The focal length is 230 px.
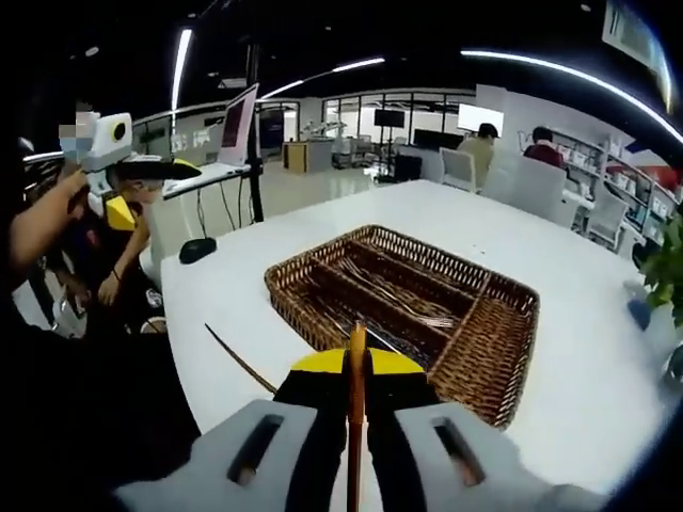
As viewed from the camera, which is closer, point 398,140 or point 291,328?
point 291,328

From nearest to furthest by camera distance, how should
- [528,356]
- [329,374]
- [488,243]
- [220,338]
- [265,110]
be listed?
[329,374]
[528,356]
[220,338]
[488,243]
[265,110]

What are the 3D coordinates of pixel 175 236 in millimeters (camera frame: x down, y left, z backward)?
(-157, 2129, -2077)

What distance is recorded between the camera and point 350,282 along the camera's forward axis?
30.1cm

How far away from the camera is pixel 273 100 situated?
4.828 m

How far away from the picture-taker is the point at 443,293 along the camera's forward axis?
30.2 cm

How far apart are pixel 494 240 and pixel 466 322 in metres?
0.355

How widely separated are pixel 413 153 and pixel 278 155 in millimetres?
3644

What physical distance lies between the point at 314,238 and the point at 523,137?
4866mm

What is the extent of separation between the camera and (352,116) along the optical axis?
5.230 meters

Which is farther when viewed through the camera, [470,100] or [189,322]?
[470,100]

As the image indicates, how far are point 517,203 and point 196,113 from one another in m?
6.566

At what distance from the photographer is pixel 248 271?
395 mm

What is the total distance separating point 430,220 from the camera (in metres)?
0.622

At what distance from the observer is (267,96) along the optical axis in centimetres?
468.9

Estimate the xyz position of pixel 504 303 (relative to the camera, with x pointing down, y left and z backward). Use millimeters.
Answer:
(91, -253, -310)

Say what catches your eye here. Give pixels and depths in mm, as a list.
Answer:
- rough woven wicker tray [486,352]: 235 mm

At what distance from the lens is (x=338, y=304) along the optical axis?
12.54 inches
